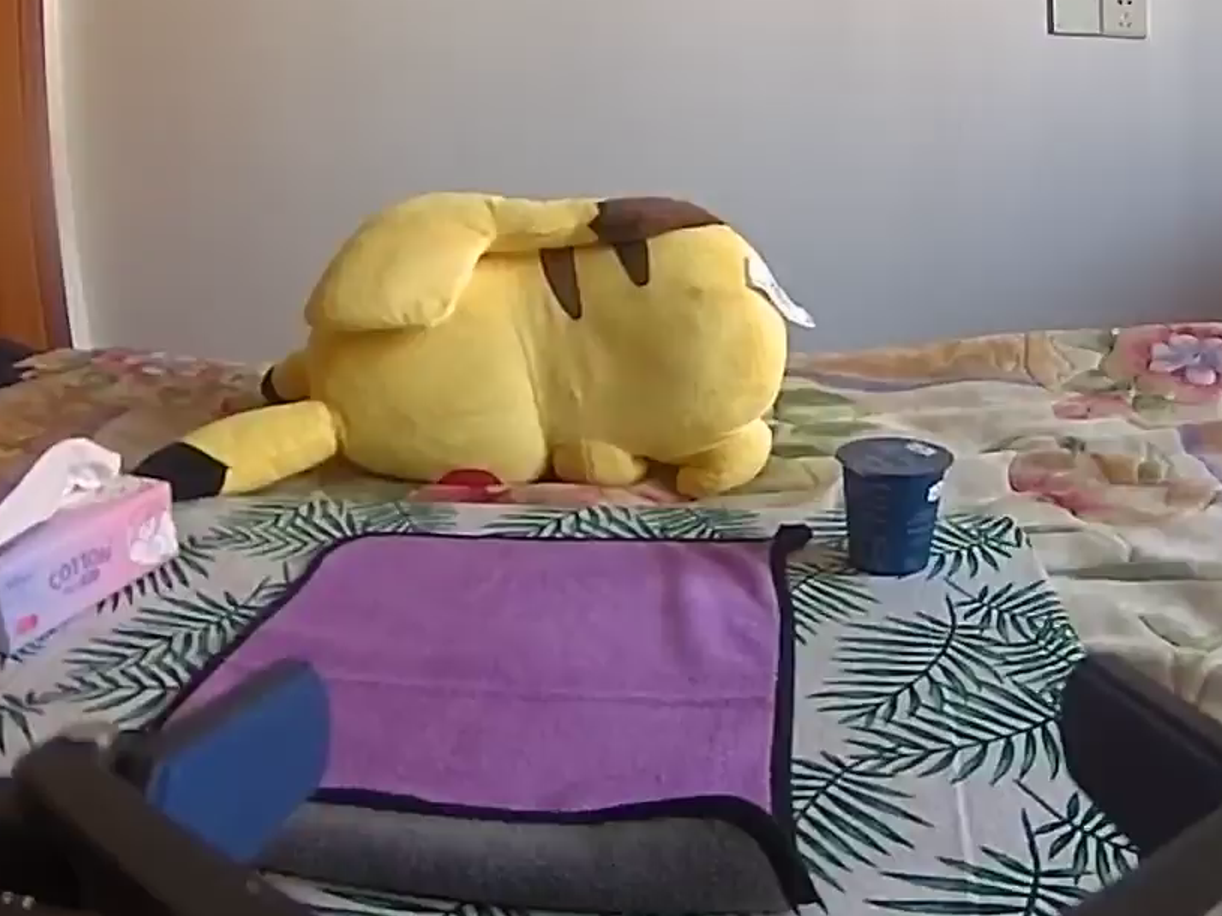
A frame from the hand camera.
- Which side of centre would the dark blue cup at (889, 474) appear on in a copy of this photo wrongly mirrored left-to-right once, right or left?
= left
- With x increasing to the right across the image, is the x-coordinate of the dark blue cup less than that of the yellow plush toy?
= no
- If this photo were flipped upside down, would the yellow plush toy appear above the dark blue cup?
= no
- If this photo were flipped upside down, would the yellow plush toy appear above the dark blue cup?
= no
